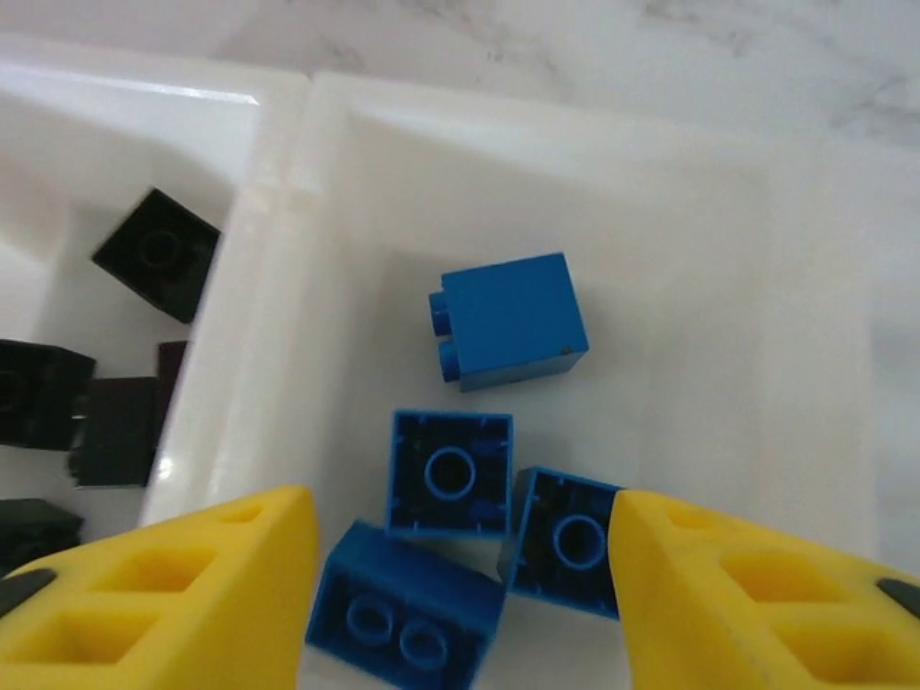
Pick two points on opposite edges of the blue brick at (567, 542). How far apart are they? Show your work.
Physical size ≈ 3.1 cm
Opposite edges: (555, 603), (580, 477)
Apparent size = √((580 - 555)² + (603 - 477)²) = 128 px
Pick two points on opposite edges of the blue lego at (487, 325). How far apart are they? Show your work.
Physical size ≈ 4.6 cm
Opposite edges: (437, 335), (578, 308)
Apparent size = √((578 - 437)² + (335 - 308)²) = 144 px
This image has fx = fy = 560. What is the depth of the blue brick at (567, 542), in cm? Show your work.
Depth = focal length · physical size / apparent size = 560 · 3.1 / 128 = 13.6 cm
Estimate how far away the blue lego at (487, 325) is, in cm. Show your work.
Depth = focal length · physical size / apparent size = 560 · 4.6 / 144 = 17.9 cm
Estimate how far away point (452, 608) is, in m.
0.145
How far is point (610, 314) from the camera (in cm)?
19.6
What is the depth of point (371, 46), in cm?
23.3
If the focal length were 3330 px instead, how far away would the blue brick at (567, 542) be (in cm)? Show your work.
Depth = focal length · physical size / apparent size = 3330 · 3.1 / 128 = 80.6 cm
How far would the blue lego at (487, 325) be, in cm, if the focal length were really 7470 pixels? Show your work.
Depth = focal length · physical size / apparent size = 7470 · 4.6 / 144 = 238.6 cm
